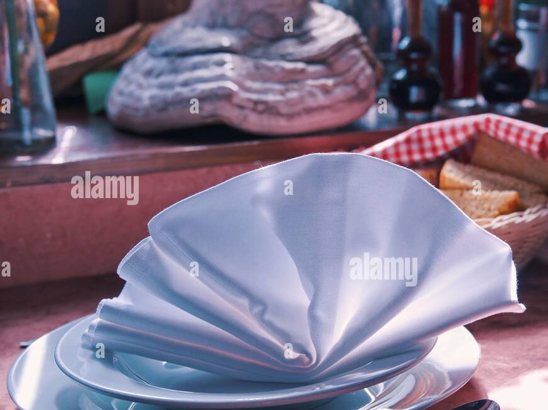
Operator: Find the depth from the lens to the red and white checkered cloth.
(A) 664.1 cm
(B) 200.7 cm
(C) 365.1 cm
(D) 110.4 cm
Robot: (D)
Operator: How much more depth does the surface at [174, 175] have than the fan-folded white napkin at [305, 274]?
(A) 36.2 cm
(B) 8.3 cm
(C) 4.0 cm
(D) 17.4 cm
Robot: (A)
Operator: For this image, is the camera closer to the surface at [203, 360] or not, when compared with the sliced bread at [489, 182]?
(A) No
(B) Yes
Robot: (B)
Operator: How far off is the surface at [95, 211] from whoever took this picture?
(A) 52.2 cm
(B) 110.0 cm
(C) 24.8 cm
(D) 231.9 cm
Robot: (B)
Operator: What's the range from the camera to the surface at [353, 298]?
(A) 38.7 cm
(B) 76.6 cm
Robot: (B)
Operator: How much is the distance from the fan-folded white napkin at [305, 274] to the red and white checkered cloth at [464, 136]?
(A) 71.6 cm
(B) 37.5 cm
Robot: (B)
